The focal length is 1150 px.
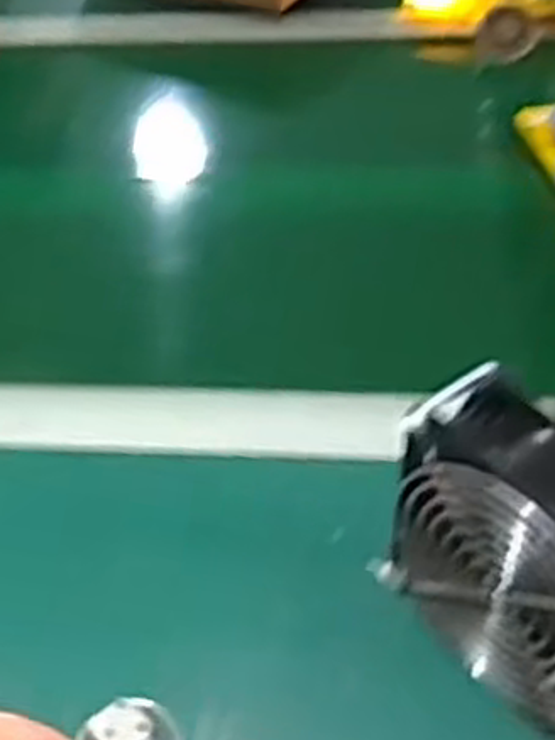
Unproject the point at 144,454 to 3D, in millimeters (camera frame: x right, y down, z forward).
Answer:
(-68, 42, 590)

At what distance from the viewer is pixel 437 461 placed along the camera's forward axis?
47.9cm

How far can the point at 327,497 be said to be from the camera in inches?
22.51

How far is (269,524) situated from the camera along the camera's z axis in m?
0.572

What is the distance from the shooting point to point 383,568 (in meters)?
0.553

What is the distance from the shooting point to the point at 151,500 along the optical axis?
1.909 feet

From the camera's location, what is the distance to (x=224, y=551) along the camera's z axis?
1.869ft

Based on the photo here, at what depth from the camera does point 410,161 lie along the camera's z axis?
3.193 ft

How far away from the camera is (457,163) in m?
0.954

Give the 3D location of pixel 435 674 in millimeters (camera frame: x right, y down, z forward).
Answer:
(66, 130, 529)

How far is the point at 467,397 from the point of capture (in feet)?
1.585

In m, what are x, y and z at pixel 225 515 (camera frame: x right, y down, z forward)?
(-0.027, 0.070, 0.575)
